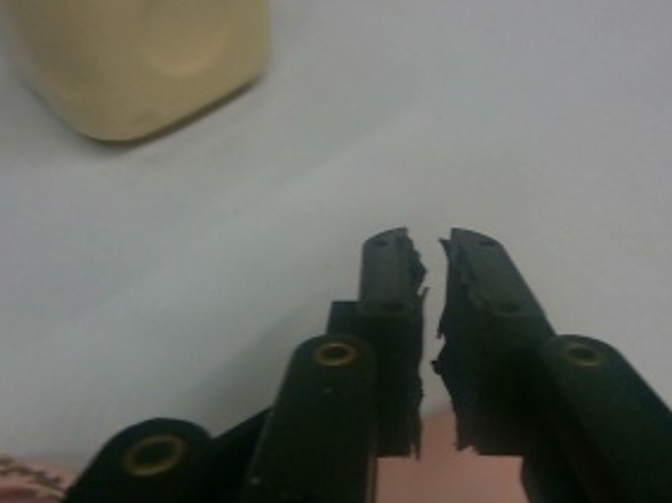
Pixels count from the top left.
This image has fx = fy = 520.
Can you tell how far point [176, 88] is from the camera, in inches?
7.1 inches.
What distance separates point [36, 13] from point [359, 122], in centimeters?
10.9 centimeters.
